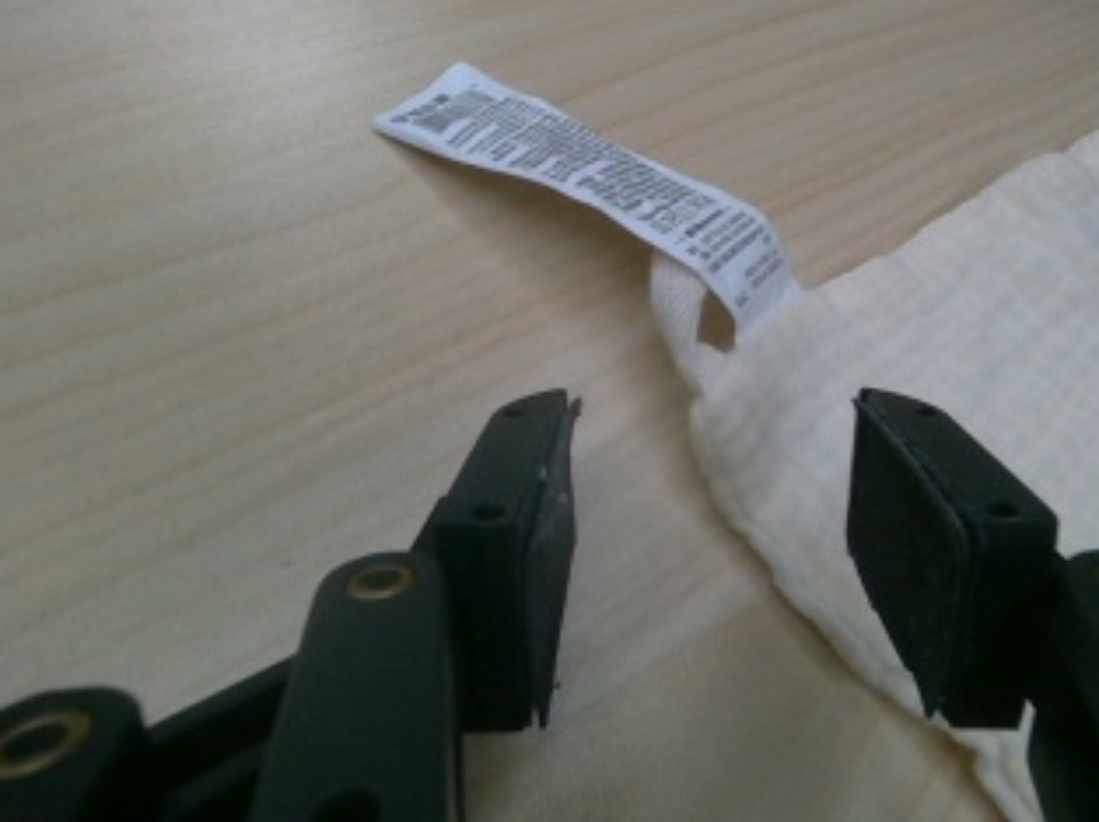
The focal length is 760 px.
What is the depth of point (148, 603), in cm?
10.2
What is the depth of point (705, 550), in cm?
12.5
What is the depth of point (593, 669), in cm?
11.1
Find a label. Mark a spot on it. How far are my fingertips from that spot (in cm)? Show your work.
Where the fingertips would meet: at (705, 453), depth ~ 11.4 cm
Label: at (600, 169), depth ~ 15.0 cm
Ahead = object depth - fingertip depth = 15.0 - 11.4 = 3.6 cm
Right of the fingertips ~ -1.8 cm
Down from the fingertips ~ -5.4 cm
Total distance = sqrt(ahead**2 + right**2 + down**2) = sqrt(3.6**2 + (-1.8)**2 + (-5.4)**2) = 6.7 cm
